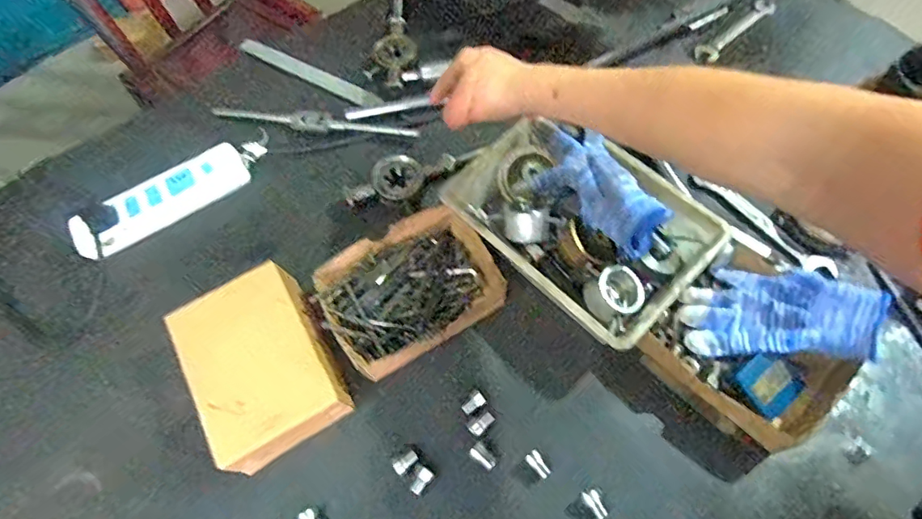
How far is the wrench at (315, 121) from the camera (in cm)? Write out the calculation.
Opposite edges: (210, 110), (419, 135)
True span across the view ≈ 27.2 cm
Apparent span = √((419 − 210)² + (135 − 110)²) = 210 px
Focal length ≈ 530 px
Distance from the camera = focal length × true span / apparent span = 530 × 27.2 / 210 = 68.6 cm
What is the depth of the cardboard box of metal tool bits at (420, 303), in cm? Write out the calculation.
Opposite edges: (332, 333), (484, 243)
True span across the view ≈ 18.3 cm
Apparent span = √((484 − 332)² + (333 − 243)²) = 177 px
Distance from the camera = focal length × true span / apparent span = 530 × 18.3 / 177 = 54.8 cm
